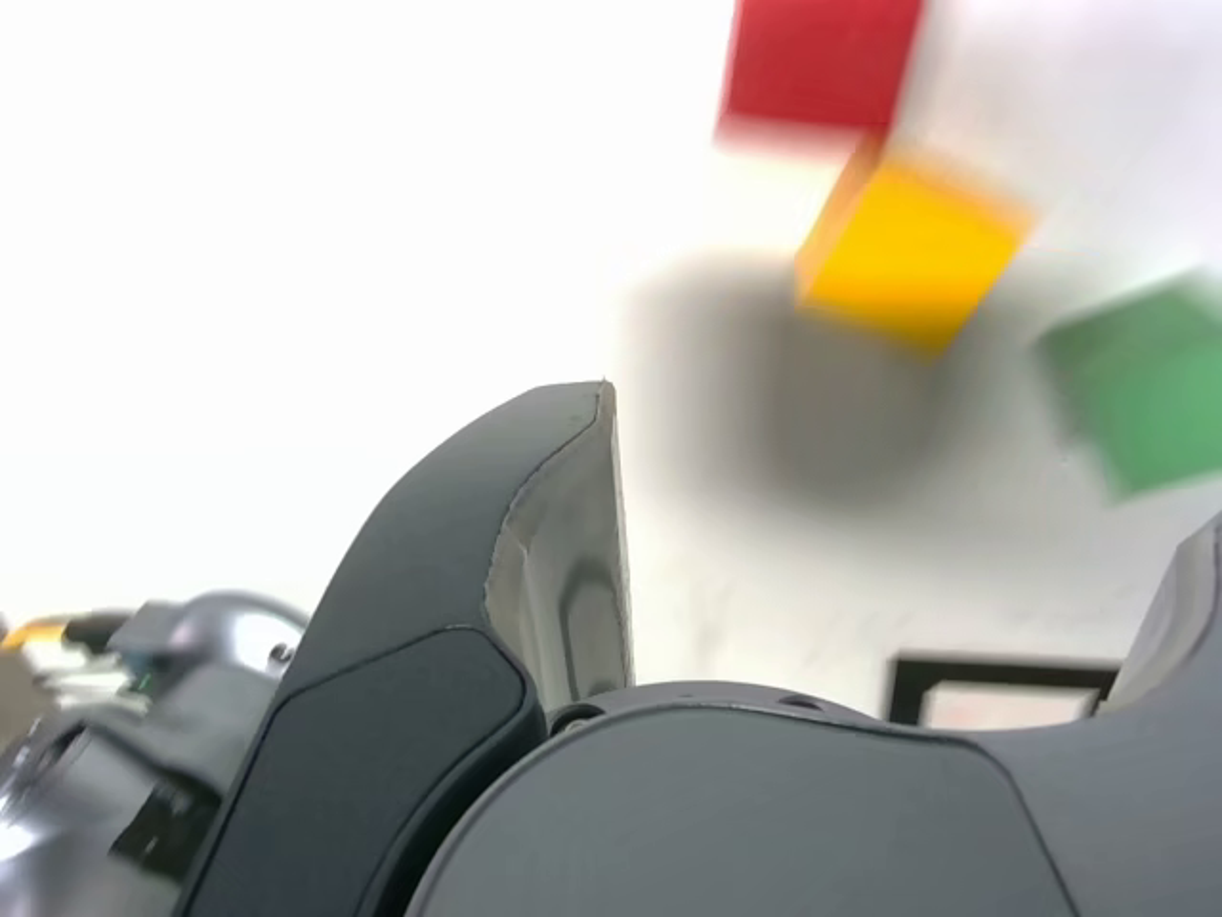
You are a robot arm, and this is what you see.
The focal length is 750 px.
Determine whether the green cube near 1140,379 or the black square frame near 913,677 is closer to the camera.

the green cube

